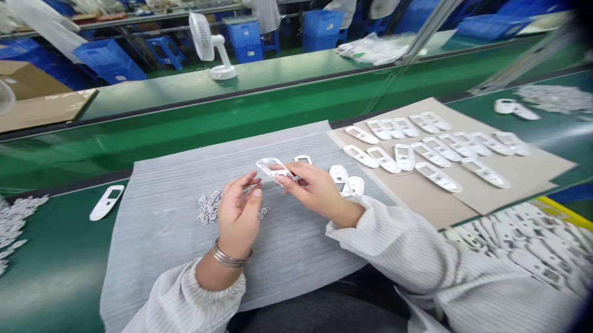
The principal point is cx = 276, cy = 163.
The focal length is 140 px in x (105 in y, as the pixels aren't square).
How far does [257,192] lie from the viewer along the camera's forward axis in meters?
0.215

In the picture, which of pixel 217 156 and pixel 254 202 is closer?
pixel 254 202

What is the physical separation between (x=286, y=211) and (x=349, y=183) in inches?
6.09

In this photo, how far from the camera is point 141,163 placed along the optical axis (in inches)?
13.83

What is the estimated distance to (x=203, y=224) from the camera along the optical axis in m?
0.279

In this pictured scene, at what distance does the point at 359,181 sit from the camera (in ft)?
1.026

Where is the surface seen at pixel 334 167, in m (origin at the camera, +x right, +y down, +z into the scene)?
(0.135, 0.011, 0.336)

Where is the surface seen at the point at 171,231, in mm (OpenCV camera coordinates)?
(-199, 168, 273)

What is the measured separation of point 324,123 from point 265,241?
15.64 inches

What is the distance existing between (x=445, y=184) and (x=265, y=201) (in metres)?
0.378

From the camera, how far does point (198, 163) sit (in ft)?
1.175

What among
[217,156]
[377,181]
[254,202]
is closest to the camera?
[254,202]

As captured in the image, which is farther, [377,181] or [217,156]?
[217,156]

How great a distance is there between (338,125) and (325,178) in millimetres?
303

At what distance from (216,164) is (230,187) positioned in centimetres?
17.6

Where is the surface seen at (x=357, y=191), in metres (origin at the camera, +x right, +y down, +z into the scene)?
(0.169, 0.076, 0.301)

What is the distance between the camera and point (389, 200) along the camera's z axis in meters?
0.289

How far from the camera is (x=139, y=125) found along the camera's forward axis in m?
0.508

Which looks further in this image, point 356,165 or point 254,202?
point 356,165

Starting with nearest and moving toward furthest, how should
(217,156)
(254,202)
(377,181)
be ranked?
(254,202)
(377,181)
(217,156)

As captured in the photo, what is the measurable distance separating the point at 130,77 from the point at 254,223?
3678mm

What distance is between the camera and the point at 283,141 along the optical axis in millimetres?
395

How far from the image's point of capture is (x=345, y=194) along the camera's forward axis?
0.293m
